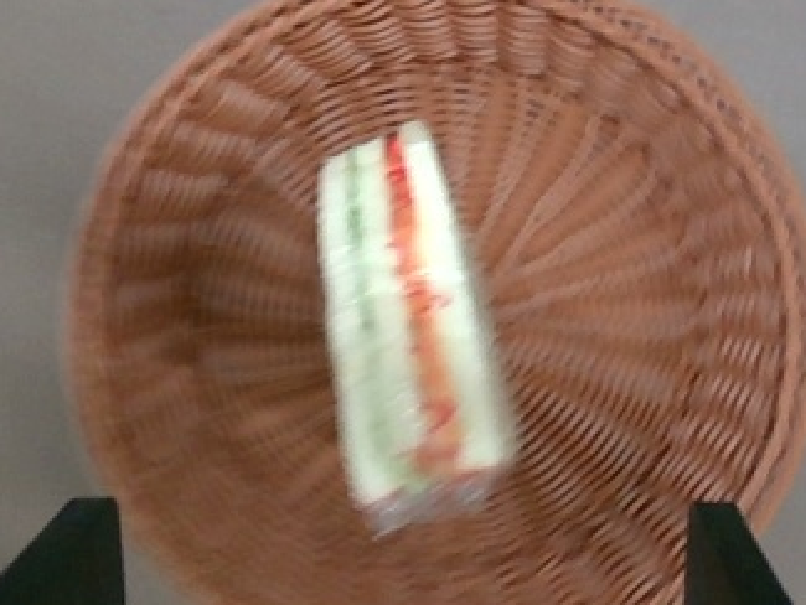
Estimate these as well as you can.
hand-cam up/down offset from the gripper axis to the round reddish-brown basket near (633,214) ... 8mm up
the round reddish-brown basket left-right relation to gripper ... right
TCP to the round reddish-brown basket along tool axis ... 252mm
